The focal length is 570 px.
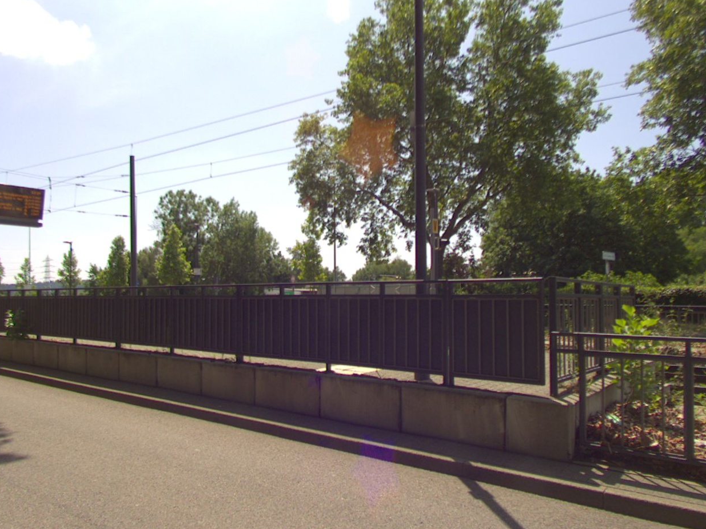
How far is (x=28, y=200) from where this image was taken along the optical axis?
46.3 feet

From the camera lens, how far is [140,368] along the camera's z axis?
789 centimetres

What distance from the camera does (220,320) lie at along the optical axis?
717 centimetres

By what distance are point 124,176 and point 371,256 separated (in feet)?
50.5

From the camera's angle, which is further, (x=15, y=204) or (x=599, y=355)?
(x=15, y=204)

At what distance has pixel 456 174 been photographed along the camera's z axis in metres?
30.0

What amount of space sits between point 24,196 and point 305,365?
11.1 metres

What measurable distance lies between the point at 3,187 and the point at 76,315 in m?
6.42

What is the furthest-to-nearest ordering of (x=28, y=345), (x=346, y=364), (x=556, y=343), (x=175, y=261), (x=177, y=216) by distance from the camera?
(x=177, y=216), (x=175, y=261), (x=28, y=345), (x=346, y=364), (x=556, y=343)

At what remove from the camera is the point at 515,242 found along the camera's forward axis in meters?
59.8

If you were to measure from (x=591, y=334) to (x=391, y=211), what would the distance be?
3057 centimetres

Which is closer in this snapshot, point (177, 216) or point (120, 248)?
point (120, 248)

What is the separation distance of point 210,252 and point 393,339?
249ft

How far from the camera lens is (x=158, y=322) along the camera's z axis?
786 cm

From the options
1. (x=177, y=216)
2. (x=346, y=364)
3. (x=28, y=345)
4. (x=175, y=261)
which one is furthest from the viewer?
(x=177, y=216)

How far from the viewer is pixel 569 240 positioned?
60636mm

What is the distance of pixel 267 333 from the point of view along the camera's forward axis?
260 inches

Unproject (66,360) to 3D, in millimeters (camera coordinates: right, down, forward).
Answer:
(-4857, 1575, 9243)

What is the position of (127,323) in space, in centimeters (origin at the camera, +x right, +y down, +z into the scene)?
(-350, 88, 856)

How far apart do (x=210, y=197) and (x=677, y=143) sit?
64.6 metres

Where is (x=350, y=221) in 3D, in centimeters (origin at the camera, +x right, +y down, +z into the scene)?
(-19, -264, 3636)

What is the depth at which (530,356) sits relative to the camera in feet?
15.9

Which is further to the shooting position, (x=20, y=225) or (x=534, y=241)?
(x=534, y=241)
